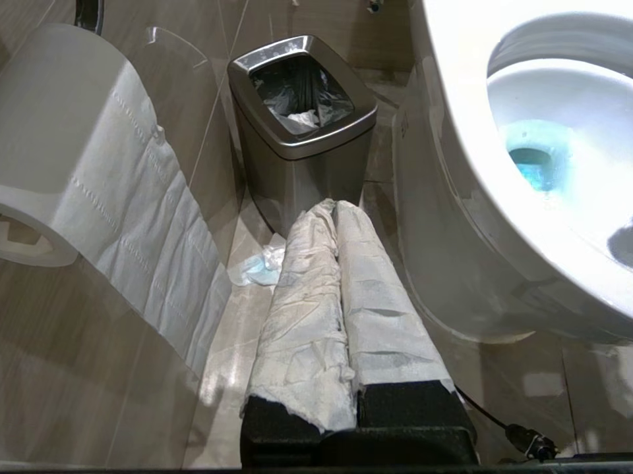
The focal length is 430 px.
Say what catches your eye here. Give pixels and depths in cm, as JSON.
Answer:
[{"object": "toilet paper roll", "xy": [45, 131], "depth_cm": 17.9}]

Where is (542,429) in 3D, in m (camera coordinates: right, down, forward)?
(0.377, 0.323, 0.730)

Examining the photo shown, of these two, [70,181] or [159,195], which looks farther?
[159,195]

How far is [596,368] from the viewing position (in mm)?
791

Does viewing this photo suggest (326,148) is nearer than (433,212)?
Yes

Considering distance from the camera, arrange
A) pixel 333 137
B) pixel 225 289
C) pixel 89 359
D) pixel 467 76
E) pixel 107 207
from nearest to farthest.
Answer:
pixel 107 207 → pixel 89 359 → pixel 225 289 → pixel 467 76 → pixel 333 137

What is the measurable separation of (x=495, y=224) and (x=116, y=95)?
1.136ft

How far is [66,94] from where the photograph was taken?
0.191 m

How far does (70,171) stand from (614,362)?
3.051 ft

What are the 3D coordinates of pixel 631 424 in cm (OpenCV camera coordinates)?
(52.6, 31.6, 74.0)

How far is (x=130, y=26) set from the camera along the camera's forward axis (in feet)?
1.285

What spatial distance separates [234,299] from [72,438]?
45.7 cm

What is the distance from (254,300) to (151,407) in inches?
12.34

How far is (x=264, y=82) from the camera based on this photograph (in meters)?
0.731

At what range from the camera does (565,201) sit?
630 millimetres

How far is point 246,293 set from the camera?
815mm

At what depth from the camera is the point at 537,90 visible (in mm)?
636

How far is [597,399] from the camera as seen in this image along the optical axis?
76.1 centimetres
